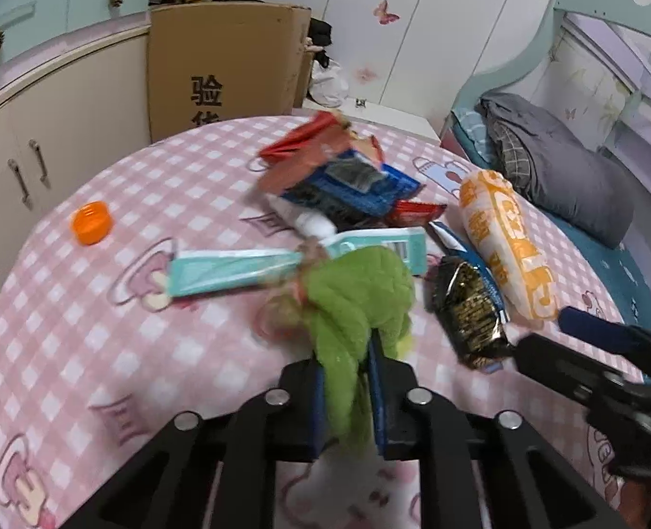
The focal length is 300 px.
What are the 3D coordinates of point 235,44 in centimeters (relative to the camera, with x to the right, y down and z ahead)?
(-24.9, -58.4, 60.9)

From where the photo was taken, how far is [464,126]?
125.2cm

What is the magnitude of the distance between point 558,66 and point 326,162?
1780 millimetres

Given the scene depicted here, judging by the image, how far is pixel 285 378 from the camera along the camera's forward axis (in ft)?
0.298

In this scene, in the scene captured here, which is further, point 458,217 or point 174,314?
point 458,217

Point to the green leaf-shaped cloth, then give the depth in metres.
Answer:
(357,299), 0.111 metres

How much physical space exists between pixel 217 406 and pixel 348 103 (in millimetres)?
1424

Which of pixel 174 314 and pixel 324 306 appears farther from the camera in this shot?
pixel 174 314

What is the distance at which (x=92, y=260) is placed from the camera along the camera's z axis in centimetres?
14.2

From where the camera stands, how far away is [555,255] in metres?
0.246

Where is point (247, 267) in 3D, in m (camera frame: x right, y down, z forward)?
(-0.040, 0.001, 0.151)

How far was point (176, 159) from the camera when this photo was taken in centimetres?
21.9

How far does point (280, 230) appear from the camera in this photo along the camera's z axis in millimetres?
187

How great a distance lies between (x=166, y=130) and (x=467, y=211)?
0.961 metres

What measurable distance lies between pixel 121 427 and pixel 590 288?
402 mm

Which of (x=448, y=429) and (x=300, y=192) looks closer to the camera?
(x=448, y=429)

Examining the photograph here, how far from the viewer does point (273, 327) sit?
144 millimetres

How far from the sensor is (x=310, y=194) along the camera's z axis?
16.3 centimetres
